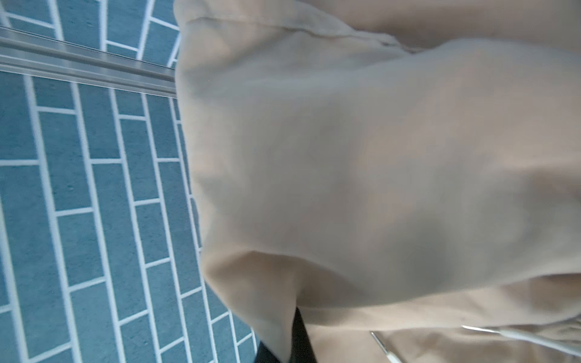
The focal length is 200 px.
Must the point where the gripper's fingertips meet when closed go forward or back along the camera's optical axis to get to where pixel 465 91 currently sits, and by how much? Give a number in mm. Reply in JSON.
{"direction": "back", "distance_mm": 22}

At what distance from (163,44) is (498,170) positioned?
381 mm

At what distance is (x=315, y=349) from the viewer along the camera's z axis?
5.20 inches

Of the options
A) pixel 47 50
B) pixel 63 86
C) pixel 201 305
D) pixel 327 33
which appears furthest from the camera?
pixel 201 305

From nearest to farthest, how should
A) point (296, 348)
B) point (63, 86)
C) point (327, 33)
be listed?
point (296, 348), point (327, 33), point (63, 86)

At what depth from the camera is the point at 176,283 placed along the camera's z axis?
1.185 feet

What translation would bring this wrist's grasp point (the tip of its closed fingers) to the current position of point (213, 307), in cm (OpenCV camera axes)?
(-13.6, 15.2, 30.6)

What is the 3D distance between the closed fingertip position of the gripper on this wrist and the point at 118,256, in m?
0.334

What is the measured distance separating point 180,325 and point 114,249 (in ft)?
0.541

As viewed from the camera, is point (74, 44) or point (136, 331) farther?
point (136, 331)

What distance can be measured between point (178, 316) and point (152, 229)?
0.150 metres

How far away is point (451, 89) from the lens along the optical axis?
7.3cm

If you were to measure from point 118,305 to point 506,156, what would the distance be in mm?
434

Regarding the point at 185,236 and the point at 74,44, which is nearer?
the point at 74,44

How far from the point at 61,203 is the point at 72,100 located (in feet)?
0.457

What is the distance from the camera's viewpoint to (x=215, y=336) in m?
0.397

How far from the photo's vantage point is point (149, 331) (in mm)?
328

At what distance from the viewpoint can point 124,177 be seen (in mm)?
325

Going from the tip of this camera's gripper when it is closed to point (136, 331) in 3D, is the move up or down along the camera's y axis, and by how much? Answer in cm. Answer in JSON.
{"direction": "down", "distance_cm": 14.6}

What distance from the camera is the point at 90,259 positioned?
290mm

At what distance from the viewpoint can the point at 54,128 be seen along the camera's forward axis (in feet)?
0.916

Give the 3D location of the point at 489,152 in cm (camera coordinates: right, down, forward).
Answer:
(7.1, -1.4, 7.0)

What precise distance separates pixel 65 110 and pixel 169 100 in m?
0.142

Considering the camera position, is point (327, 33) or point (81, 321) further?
point (81, 321)

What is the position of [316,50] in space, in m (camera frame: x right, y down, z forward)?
(0.016, -0.065, 0.097)

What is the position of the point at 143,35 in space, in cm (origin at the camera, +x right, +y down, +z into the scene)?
(-18.5, -19.9, 26.9)

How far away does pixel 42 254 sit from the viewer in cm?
26.1
